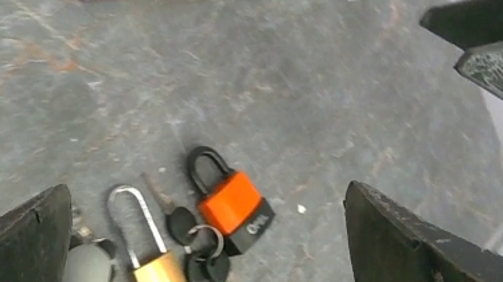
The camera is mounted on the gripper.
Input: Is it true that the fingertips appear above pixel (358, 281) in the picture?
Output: Yes
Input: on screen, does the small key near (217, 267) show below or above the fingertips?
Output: Below
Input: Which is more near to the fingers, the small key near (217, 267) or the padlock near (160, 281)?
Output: The padlock
